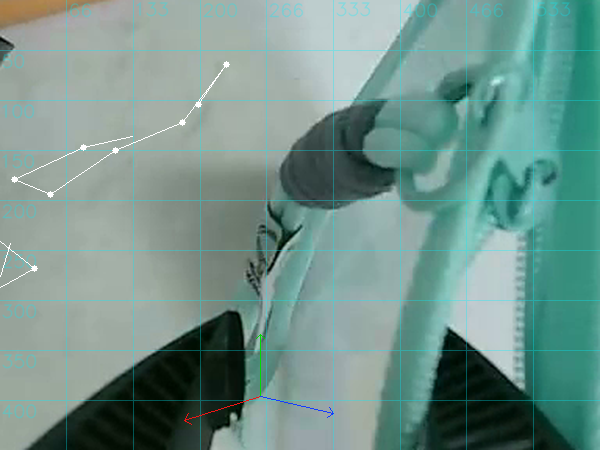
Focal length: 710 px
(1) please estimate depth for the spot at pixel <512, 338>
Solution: About 331 mm.
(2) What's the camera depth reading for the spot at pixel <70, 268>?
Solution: About 301 mm.
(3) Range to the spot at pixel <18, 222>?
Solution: About 300 mm.
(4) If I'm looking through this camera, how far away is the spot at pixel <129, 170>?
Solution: About 311 mm.
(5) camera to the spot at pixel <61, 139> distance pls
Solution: About 308 mm.
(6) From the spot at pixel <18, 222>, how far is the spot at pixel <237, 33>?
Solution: About 130 mm.
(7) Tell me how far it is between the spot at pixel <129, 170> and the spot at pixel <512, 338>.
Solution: About 190 mm.
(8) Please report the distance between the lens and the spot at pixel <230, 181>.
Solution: About 316 mm.
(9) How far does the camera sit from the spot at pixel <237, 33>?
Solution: About 327 mm.
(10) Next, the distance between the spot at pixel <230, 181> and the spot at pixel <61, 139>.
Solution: About 77 mm.
